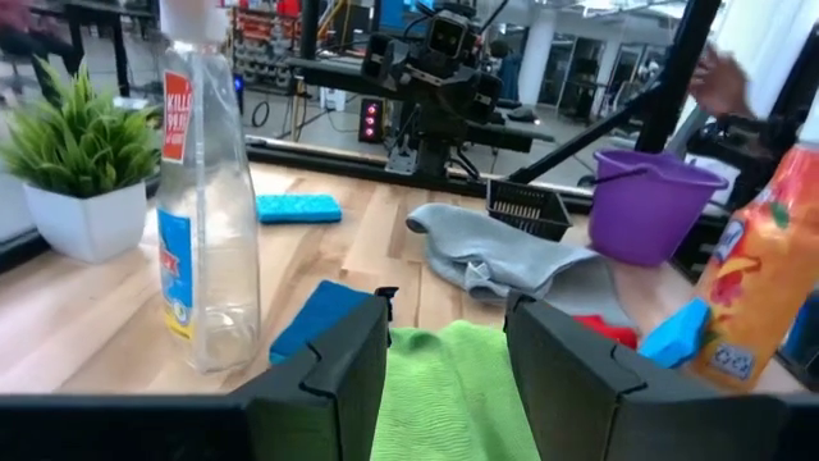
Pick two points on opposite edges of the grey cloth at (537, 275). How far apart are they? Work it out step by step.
Real span ~ 22.5 cm
Opposite edges: (428, 239), (619, 302)
Span in pixels = sqrt((619 - 428)**2 + (302 - 239)**2) = 201 px
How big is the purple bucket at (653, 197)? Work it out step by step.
Real span ~ 15.8 cm
Opposite edges: (653, 265), (662, 154)
Span in pixels = sqrt((662 - 653)**2 + (265 - 154)**2) = 111 px
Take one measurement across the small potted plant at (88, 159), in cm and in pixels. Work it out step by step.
Real span ~ 13.5 cm
Opposite edges: (38, 230), (123, 111)
Span in pixels = sqrt((123 - 38)**2 + (230 - 111)**2) = 146 px
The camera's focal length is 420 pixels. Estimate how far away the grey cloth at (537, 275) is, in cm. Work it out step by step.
Distance from the camera = focal length * real span / span in pixels = 420 * 22.5 / 201 = 47.0 cm
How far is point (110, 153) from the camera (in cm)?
35.9
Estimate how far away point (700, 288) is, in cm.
40.3
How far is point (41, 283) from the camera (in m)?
0.348
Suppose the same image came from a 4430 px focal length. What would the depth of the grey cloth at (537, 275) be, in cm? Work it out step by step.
Distance from the camera = focal length * real span / span in pixels = 4430 * 22.5 / 201 = 495.9 cm
